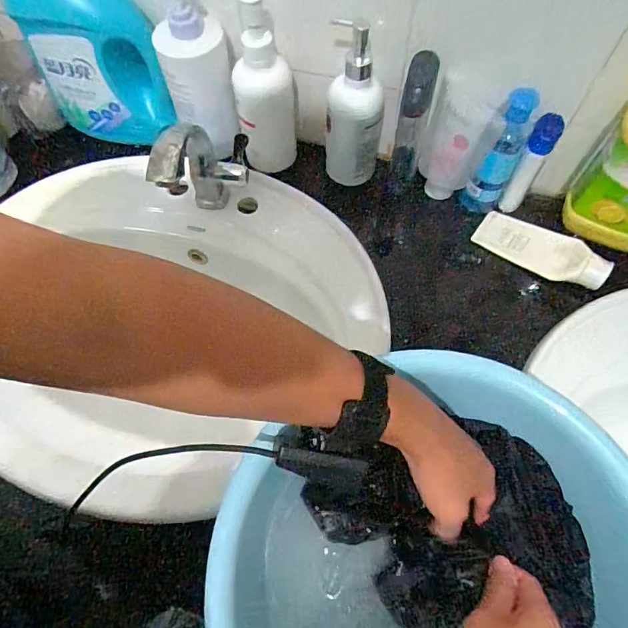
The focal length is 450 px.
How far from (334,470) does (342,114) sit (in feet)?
1.358

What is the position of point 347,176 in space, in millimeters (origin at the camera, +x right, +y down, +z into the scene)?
(46, -188, 618)

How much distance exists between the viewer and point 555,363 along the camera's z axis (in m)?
0.509

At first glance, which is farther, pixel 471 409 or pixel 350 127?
pixel 350 127

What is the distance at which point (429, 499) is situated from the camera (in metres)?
0.342

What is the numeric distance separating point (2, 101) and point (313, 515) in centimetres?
69.5

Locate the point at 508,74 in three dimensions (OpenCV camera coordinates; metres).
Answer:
(0.195, -0.241, 0.454)

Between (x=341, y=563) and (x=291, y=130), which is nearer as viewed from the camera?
(x=341, y=563)

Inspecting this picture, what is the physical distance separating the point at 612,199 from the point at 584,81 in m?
0.130

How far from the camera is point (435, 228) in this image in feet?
2.011

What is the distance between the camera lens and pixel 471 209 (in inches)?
23.15

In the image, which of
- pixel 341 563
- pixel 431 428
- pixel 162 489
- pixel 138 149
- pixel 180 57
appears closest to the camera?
pixel 431 428

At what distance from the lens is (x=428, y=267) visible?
61.9cm

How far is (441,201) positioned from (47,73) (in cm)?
54.3

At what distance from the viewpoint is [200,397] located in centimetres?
25.9

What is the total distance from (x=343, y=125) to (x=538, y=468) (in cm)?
43.3

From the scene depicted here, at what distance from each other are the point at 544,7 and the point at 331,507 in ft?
1.553

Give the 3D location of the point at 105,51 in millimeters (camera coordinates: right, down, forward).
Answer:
(-250, -313, 540)

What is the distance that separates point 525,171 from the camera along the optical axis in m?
0.535

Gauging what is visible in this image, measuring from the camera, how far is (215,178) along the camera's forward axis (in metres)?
0.562

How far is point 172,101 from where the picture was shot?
0.582 m

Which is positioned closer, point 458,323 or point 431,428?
point 431,428

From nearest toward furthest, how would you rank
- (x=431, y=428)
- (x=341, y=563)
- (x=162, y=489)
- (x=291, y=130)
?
(x=431, y=428) < (x=341, y=563) < (x=162, y=489) < (x=291, y=130)
